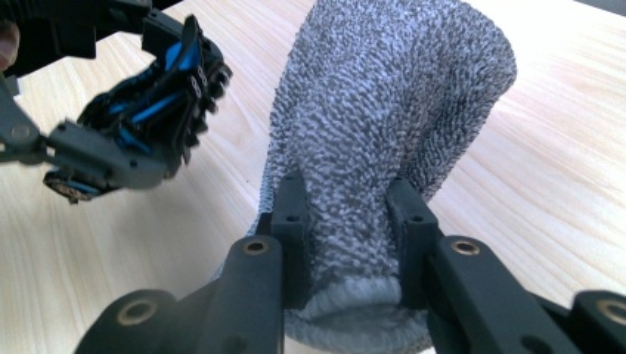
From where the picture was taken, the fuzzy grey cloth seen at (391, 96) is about 4 inches away.
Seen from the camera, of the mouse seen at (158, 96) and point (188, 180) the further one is point (188, 180).
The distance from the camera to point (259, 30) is 15 inches.
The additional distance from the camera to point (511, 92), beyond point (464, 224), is 2 inches.
